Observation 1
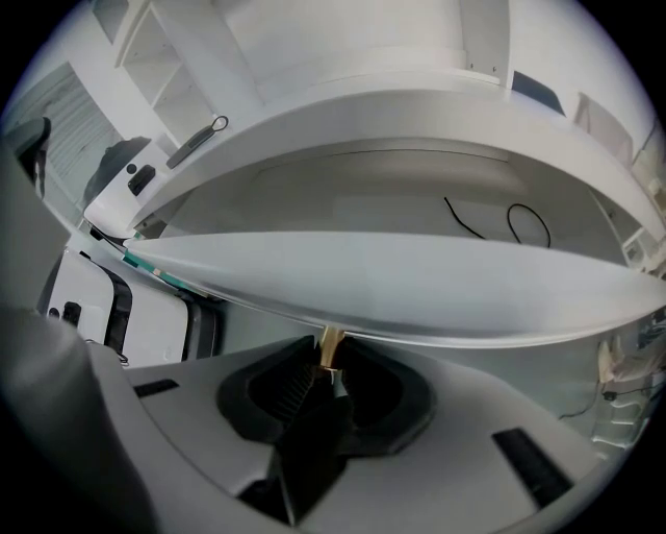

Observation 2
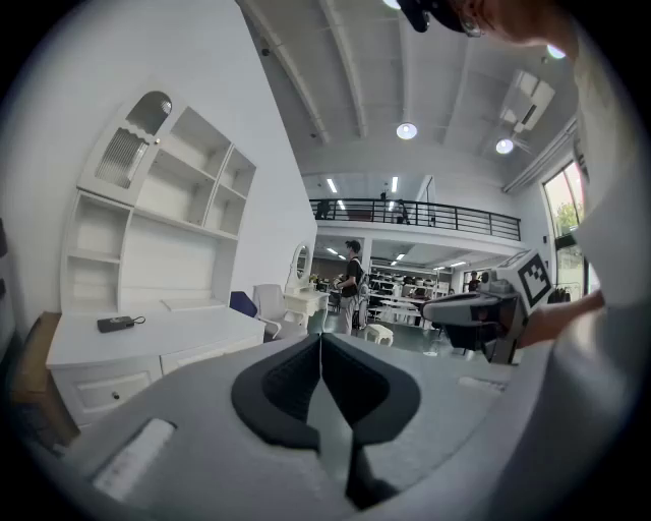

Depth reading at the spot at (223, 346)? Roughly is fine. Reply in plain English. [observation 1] The spot at (223, 346) sits 76 cm from the camera.
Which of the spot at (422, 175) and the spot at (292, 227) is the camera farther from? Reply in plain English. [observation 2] When the spot at (422, 175) and the spot at (292, 227) are compared by camera distance, the farther is the spot at (422, 175).
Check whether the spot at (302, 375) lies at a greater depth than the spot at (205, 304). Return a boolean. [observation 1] false
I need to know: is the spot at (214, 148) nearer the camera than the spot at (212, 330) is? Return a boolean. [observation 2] false
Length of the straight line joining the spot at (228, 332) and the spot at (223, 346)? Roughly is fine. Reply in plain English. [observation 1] Taking depth into account, the spot at (228, 332) and the spot at (223, 346) are 9 cm apart.
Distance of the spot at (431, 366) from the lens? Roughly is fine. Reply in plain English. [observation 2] The camera sees the spot at (431, 366) at a depth of 5 cm.
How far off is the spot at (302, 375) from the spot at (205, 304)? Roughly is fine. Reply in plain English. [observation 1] The actual distance between the spot at (205, 304) and the spot at (302, 375) is close to 112 cm.
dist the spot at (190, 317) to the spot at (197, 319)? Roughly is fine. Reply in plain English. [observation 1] The distance of the spot at (190, 317) from the spot at (197, 319) is about 5 cm.
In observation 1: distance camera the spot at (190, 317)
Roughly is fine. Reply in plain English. The depth of the spot at (190, 317) is 74 cm.
